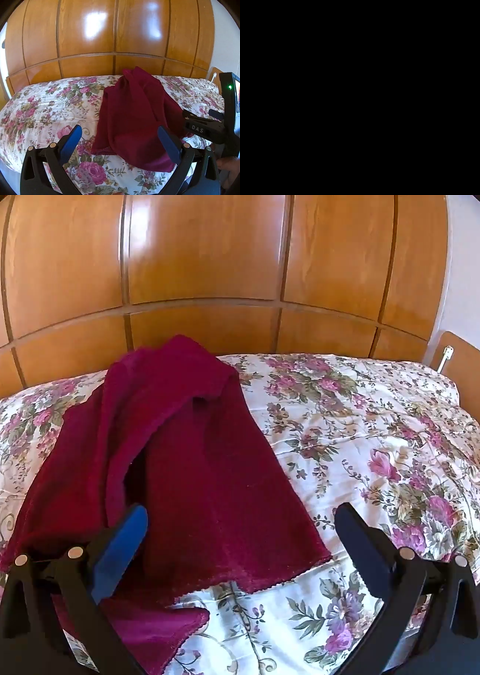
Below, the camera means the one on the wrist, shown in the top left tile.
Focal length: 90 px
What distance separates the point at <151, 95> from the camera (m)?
0.27 meters.
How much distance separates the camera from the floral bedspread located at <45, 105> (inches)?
13 inches.
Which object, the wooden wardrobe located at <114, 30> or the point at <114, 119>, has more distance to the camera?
The wooden wardrobe located at <114, 30>.
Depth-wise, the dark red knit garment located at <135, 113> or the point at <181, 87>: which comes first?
The dark red knit garment located at <135, 113>.
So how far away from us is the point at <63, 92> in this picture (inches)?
16 inches.
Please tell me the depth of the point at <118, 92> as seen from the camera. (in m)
0.35 meters.
